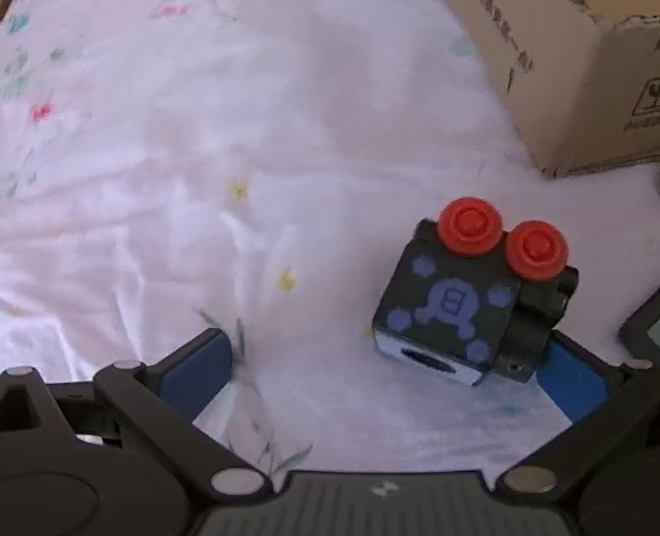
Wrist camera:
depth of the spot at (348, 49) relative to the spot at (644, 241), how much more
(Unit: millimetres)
Around 55 mm.

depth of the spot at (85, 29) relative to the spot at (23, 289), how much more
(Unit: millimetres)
Around 78 mm.

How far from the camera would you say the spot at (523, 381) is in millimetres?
Around 135 mm.

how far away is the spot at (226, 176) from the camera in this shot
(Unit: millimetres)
Around 188 mm.

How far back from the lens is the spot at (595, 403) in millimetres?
Around 100 mm.

